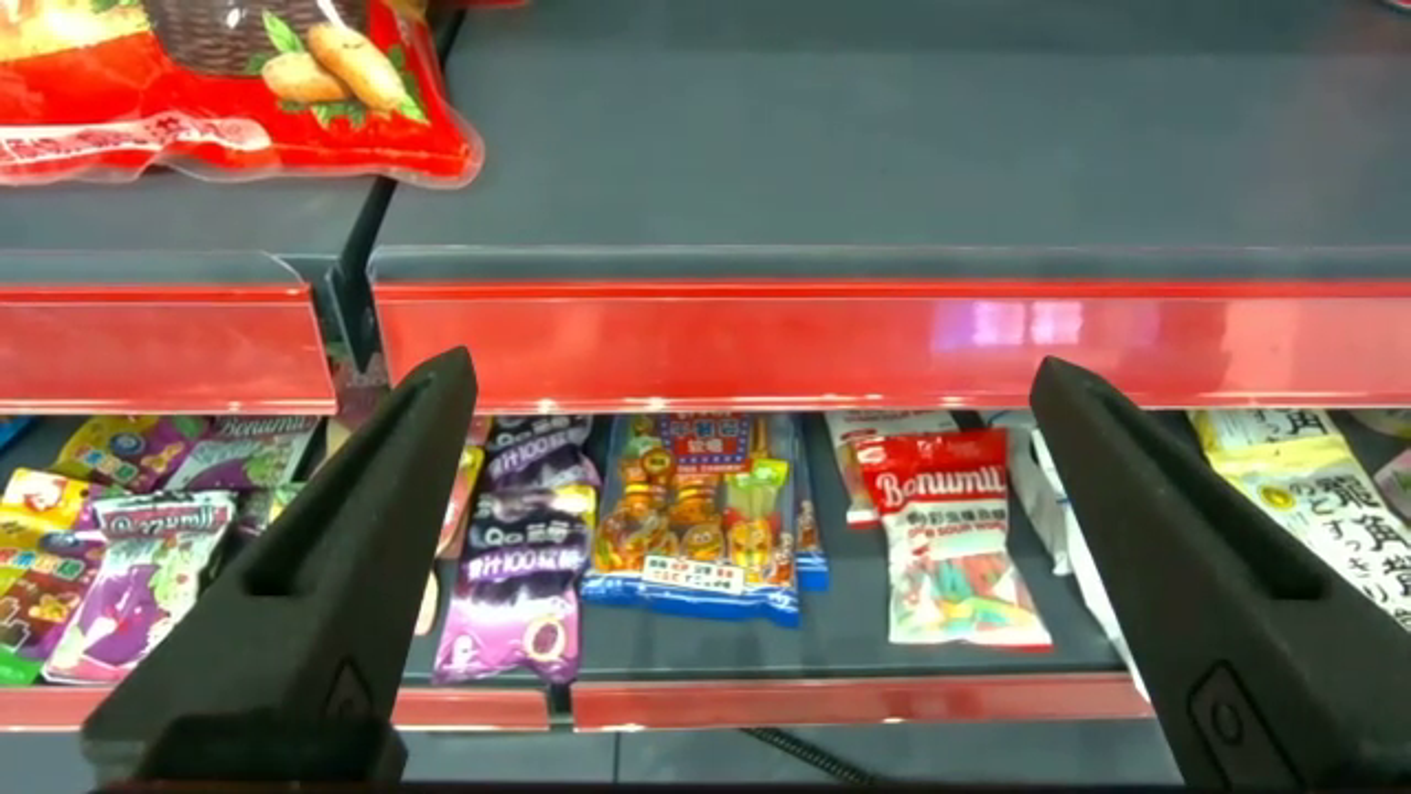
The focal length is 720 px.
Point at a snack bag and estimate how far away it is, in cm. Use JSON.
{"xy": [933, 473], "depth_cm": 58.6}
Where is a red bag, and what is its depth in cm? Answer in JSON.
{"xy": [248, 89], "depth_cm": 21.3}
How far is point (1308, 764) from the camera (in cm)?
6.6
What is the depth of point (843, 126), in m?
0.24
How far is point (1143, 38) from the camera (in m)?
0.28
